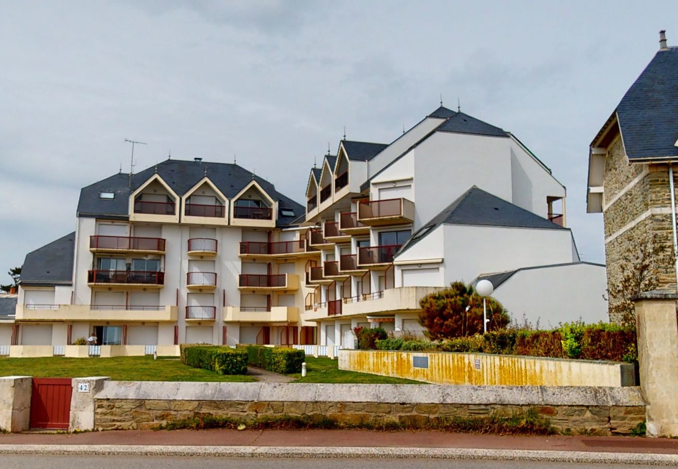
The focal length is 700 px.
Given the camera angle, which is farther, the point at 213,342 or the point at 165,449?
the point at 213,342

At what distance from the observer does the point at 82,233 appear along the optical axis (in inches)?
2143

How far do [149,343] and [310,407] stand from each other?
1812 inches

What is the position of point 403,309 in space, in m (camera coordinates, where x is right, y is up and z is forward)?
(3.49, -4.05, 37.75)

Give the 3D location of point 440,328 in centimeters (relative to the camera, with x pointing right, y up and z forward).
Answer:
(433, -397, 2983)

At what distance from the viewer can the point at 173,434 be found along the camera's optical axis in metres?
12.0

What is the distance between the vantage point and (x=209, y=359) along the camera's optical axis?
28.3 meters

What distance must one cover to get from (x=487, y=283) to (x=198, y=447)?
13487 mm

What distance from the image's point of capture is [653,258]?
2172cm

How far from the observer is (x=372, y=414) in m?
12.1

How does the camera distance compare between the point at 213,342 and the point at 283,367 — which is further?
the point at 213,342

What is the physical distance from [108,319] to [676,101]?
43.2 meters

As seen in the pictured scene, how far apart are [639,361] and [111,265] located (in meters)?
48.8

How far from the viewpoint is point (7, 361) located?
39562 mm

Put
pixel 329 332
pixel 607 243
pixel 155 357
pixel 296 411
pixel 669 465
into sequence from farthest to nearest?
1. pixel 329 332
2. pixel 155 357
3. pixel 607 243
4. pixel 296 411
5. pixel 669 465

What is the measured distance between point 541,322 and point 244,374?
46.8ft

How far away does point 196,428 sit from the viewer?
12.3 meters

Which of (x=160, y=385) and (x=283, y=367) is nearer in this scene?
(x=160, y=385)

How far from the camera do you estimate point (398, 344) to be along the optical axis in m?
28.2

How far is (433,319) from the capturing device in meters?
30.5

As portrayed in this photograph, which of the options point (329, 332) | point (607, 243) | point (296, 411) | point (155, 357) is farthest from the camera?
point (329, 332)

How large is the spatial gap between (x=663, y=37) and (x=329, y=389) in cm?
2066

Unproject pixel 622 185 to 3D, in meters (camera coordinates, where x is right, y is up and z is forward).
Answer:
(10.06, 1.73, 24.91)
